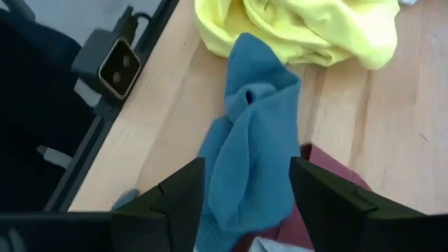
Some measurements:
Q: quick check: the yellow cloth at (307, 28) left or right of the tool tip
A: right
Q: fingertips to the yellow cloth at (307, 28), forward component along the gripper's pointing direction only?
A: 118 mm
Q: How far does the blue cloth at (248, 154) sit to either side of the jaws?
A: right: 5 mm
